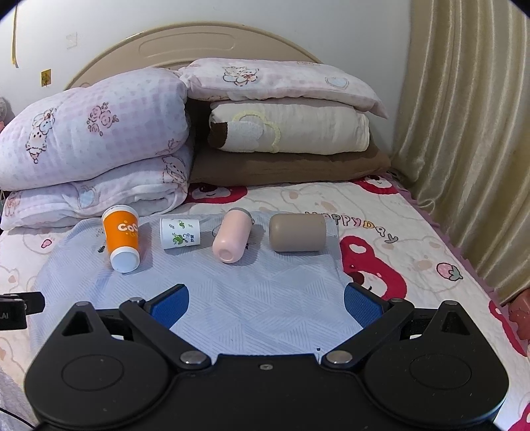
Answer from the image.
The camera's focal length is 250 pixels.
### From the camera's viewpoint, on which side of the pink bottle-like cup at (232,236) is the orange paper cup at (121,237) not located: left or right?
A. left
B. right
B

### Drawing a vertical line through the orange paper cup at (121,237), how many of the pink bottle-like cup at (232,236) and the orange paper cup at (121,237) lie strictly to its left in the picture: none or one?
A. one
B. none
B

